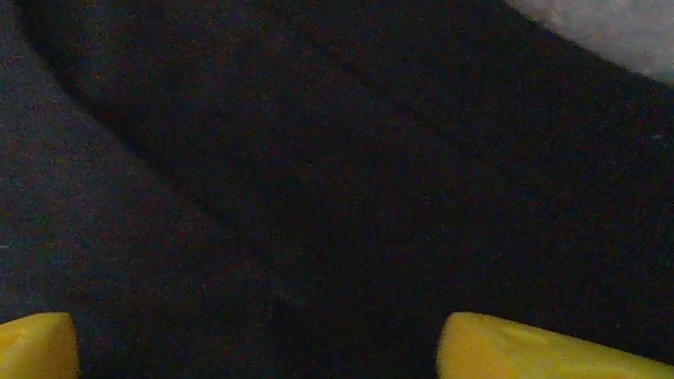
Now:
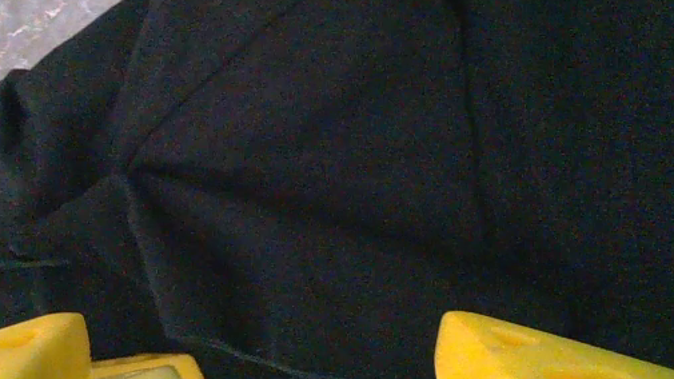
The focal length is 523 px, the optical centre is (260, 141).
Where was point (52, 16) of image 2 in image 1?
out of view
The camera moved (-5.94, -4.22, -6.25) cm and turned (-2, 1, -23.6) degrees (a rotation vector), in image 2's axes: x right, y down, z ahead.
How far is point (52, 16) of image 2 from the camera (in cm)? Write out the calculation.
Same point in image 1: out of view, so can't triangulate
Estimated depth ≈ 25.0 cm
